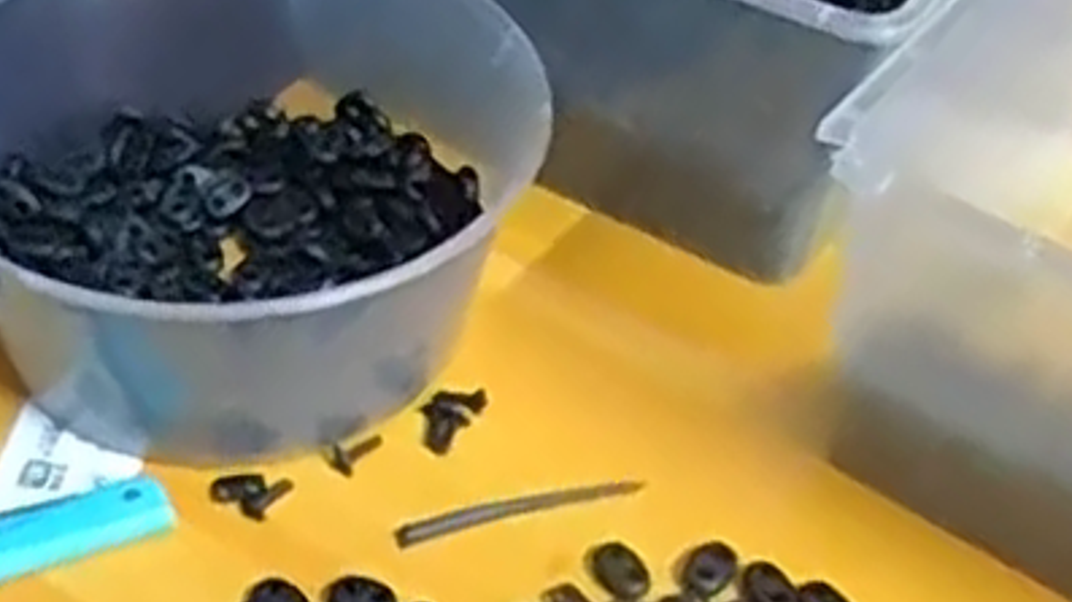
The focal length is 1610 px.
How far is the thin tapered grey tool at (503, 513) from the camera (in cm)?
54.5
